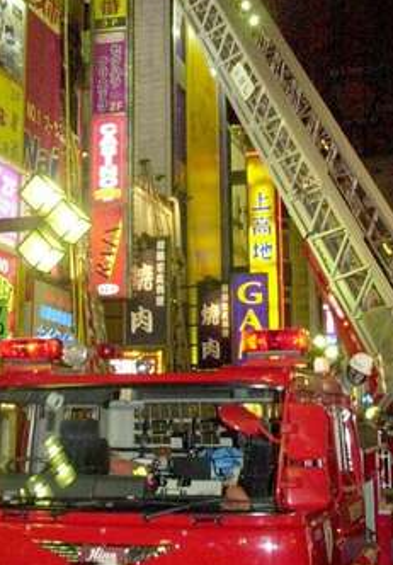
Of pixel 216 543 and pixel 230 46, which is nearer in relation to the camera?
pixel 216 543

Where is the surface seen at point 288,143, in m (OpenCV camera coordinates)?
(1.73, -2.63, 17.41)

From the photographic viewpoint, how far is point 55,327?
64.8 feet

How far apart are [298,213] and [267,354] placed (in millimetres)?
9867

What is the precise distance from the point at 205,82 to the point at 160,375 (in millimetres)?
25251

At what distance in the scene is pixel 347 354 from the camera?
17.0 m

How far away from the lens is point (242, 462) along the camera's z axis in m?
6.72

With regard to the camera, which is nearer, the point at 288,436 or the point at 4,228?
the point at 288,436

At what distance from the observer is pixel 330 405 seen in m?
7.18

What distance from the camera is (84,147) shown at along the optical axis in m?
22.6

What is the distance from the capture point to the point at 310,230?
16.5 m

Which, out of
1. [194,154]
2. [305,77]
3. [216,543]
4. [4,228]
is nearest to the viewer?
[216,543]

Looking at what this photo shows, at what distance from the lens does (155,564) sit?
5683 millimetres

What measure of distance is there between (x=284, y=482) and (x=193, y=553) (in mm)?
749

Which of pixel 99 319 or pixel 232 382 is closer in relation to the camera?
pixel 232 382

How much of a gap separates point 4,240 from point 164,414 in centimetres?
1110

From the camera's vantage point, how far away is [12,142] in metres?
17.7

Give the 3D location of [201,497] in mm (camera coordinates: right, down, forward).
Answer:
(31, 1424, 6042)

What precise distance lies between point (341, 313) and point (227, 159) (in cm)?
1554

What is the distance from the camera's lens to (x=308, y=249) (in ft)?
54.5

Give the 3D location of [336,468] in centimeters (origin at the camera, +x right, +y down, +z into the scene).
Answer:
(103, 139, 686)

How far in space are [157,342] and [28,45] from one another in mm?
7488

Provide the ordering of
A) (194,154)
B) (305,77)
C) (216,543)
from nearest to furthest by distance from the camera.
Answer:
(216,543)
(305,77)
(194,154)
